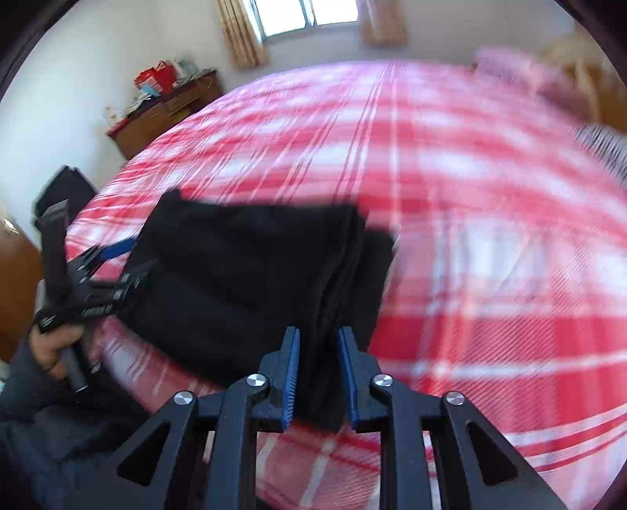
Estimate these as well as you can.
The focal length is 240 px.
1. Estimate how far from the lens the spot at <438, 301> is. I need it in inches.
5.7
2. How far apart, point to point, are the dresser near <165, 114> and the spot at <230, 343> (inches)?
89.1
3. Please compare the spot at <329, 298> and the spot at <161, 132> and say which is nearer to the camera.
spot at <329, 298>
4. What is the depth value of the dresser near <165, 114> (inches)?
56.6
